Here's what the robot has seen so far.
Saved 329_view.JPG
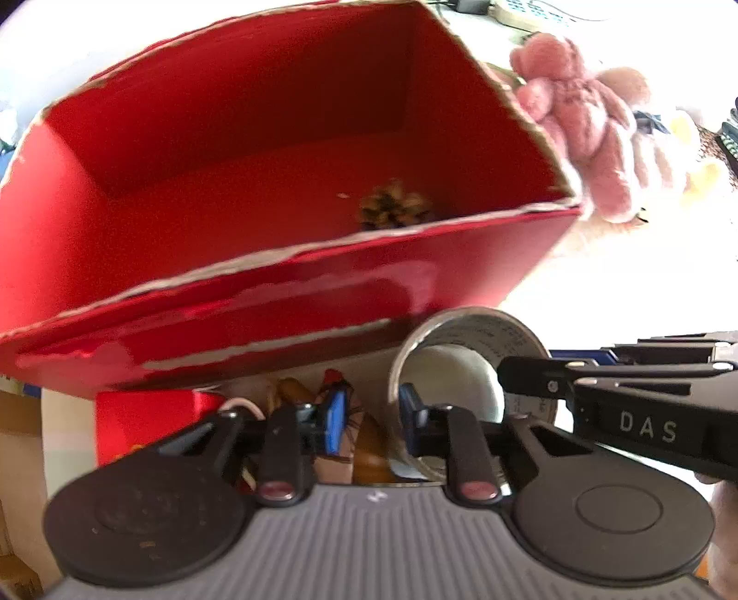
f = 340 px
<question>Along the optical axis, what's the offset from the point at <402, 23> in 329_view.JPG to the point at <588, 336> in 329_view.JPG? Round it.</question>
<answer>4 cm</answer>
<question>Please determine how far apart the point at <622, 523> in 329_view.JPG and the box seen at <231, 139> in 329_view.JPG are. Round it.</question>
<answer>30 cm</answer>
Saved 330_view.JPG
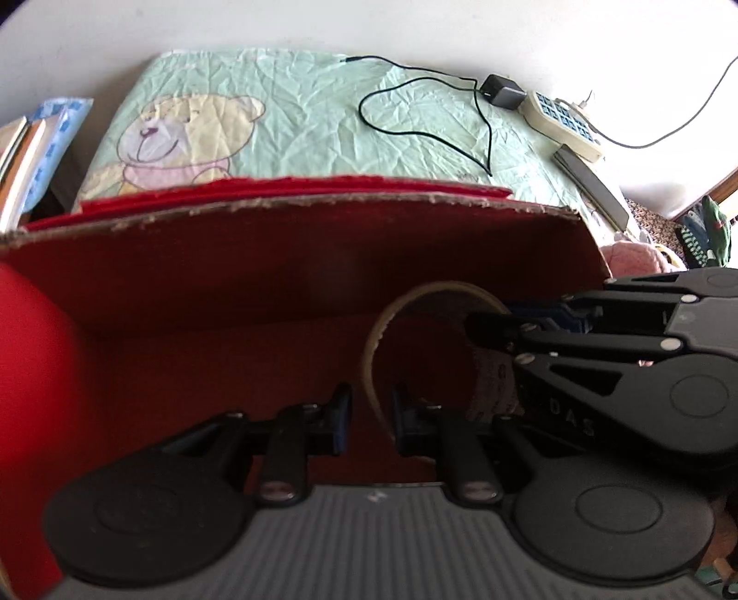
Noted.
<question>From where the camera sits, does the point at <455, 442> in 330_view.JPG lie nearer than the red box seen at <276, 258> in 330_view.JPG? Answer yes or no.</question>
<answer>yes</answer>
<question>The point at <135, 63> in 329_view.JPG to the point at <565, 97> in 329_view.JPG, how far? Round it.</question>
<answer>29 cm</answer>
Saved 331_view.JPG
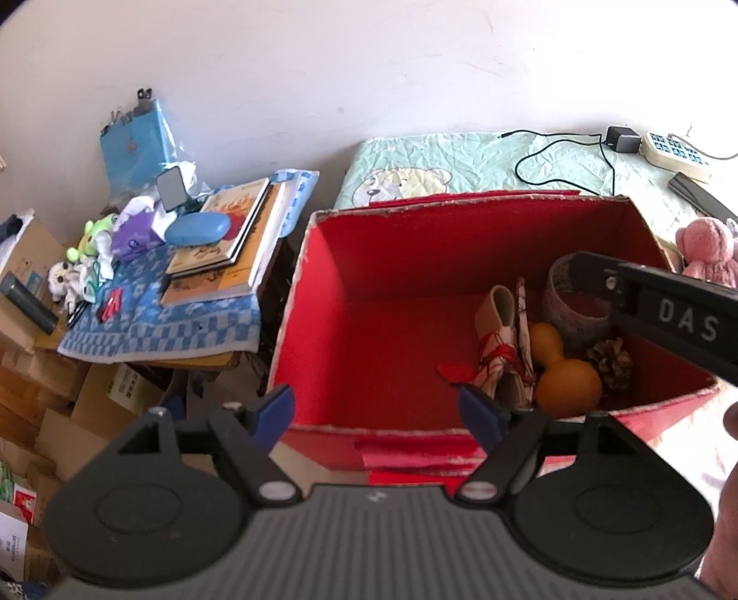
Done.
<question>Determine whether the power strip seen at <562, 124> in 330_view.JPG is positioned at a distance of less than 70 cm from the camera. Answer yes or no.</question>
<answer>yes</answer>
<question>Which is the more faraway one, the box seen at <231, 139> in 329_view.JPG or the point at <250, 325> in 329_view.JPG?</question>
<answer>the box seen at <231, 139> in 329_view.JPG</answer>
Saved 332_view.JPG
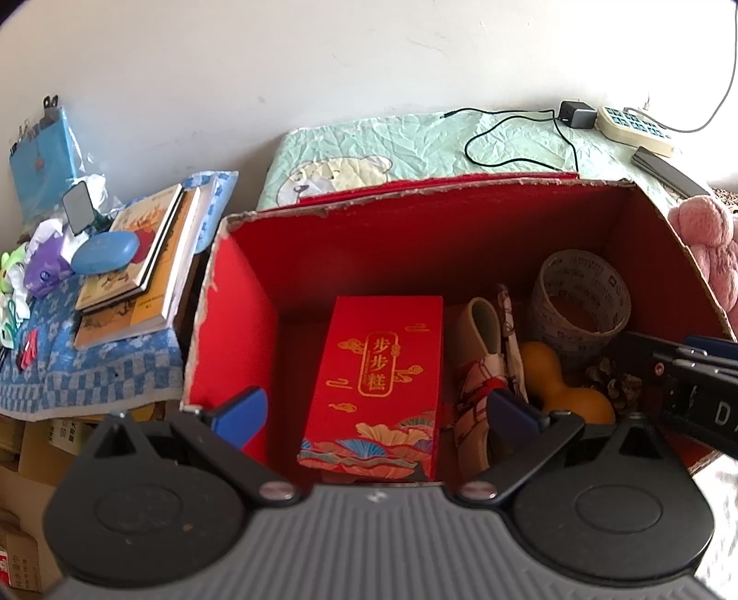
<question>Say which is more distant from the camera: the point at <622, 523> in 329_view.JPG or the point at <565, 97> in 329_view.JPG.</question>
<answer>the point at <565, 97> in 329_view.JPG</answer>
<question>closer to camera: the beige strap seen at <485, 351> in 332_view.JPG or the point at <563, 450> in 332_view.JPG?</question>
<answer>the point at <563, 450> in 332_view.JPG</answer>
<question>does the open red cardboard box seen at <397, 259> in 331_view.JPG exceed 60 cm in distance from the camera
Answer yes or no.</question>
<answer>no</answer>
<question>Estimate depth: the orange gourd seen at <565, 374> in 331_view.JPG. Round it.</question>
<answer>23 cm</answer>
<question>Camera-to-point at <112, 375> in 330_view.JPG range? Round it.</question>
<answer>16 cm</answer>
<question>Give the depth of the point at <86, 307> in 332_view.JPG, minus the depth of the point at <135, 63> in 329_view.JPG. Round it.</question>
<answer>20 cm</answer>
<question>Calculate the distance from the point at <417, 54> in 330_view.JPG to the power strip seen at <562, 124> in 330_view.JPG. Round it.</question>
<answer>25 cm</answer>
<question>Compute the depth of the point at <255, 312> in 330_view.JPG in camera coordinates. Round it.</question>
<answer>19 cm</answer>
